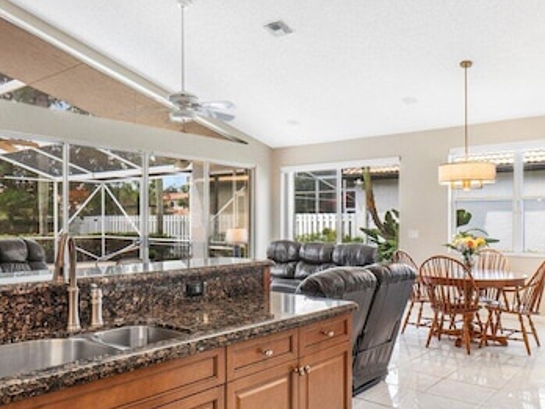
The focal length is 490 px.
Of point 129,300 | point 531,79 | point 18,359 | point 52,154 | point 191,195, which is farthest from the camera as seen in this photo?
point 191,195

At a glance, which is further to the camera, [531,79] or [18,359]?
[531,79]

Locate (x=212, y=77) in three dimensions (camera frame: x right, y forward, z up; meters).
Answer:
(-0.79, 6.54, 1.66)

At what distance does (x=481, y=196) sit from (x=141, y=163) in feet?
16.0

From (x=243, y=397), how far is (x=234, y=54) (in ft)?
15.3

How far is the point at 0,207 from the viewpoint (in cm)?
597

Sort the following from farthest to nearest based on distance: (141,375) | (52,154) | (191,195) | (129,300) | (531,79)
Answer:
1. (191,195)
2. (52,154)
3. (531,79)
4. (129,300)
5. (141,375)

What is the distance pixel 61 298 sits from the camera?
202 cm

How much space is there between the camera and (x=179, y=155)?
24.8ft

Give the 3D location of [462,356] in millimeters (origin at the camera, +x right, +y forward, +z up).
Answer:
(1856, 4625, -1484)

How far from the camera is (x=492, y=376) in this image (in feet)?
13.1

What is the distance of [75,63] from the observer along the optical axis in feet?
21.4

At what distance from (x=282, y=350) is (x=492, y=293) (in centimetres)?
402

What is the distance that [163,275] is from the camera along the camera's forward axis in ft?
7.79

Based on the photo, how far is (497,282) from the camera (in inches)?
182

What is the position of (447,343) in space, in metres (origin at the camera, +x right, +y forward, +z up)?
(1.89, 5.14, -1.51)

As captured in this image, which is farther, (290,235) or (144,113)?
(290,235)

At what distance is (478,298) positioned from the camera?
4.84 metres

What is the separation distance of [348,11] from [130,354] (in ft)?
13.0

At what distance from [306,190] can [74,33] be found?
14.5 ft

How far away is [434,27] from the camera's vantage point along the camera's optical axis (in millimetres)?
4554

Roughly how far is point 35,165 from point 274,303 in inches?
190

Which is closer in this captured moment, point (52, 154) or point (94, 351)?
point (94, 351)
